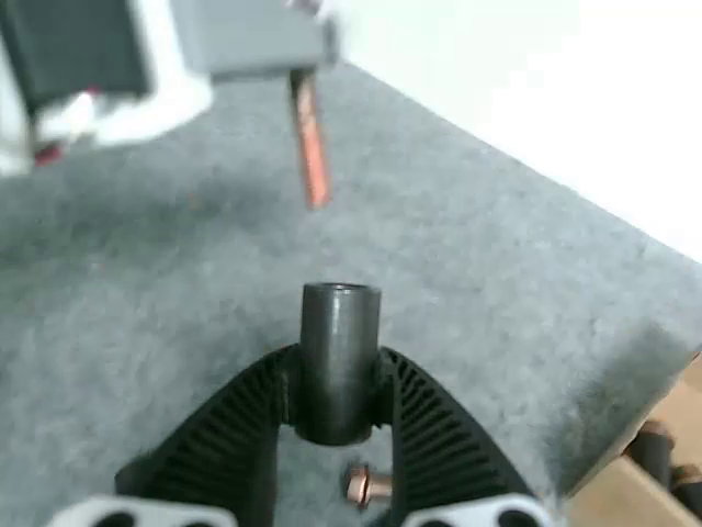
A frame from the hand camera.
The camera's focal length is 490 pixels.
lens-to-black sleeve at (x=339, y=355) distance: 11 cm.
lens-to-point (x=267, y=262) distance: 31 cm.
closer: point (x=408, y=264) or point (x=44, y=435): Point (x=44, y=435).
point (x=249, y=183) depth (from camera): 36 cm.
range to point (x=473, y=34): 45 cm.
